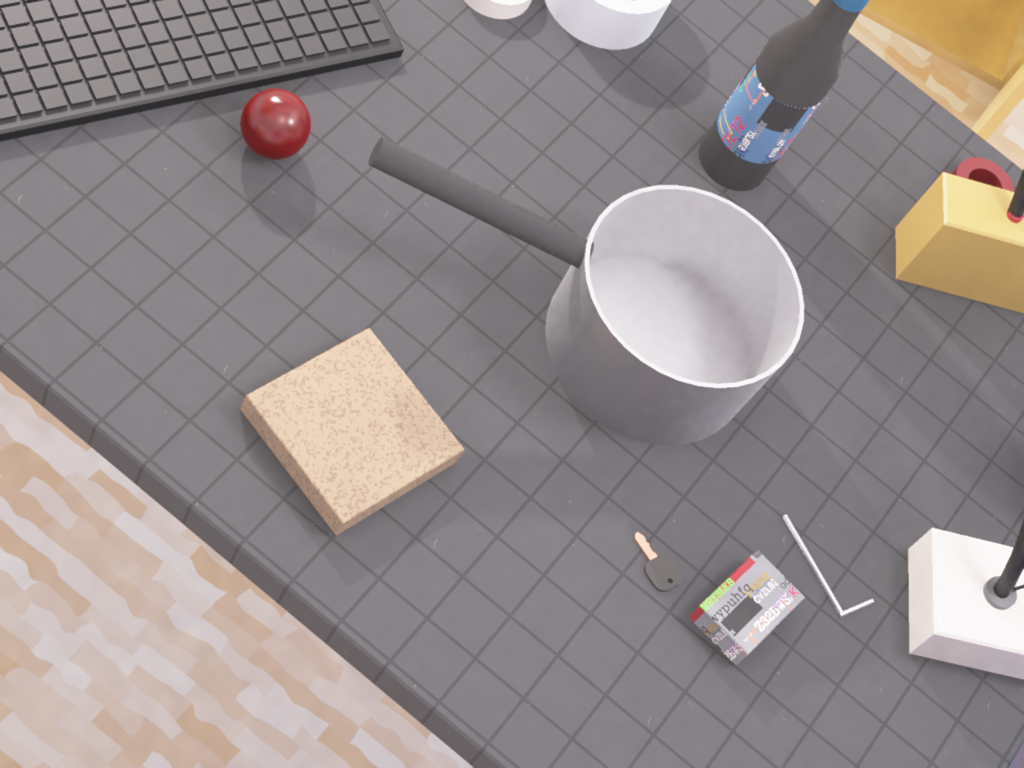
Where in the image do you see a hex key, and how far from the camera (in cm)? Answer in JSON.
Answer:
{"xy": [821, 578], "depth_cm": 155.7}

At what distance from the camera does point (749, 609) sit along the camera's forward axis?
150.3 cm

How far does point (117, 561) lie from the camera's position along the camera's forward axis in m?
2.212

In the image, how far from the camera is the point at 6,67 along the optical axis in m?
1.533

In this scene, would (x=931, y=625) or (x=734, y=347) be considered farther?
(x=734, y=347)

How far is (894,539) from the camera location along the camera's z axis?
5.245ft

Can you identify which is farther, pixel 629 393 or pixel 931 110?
pixel 931 110

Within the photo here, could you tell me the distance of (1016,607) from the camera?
155.2 cm

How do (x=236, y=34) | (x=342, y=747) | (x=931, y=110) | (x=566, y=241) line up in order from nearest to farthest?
(x=566, y=241)
(x=236, y=34)
(x=931, y=110)
(x=342, y=747)

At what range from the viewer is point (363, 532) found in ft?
4.795

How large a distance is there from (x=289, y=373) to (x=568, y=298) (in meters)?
0.213

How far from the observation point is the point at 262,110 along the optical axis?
5.079ft

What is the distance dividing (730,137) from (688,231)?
10.4 cm

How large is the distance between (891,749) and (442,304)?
0.456m

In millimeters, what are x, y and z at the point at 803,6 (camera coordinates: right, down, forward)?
(252, -327, 1842)

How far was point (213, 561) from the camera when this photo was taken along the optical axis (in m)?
2.245

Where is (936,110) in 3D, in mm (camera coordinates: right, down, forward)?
(365, -235, 1831)

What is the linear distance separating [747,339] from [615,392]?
15.4 cm
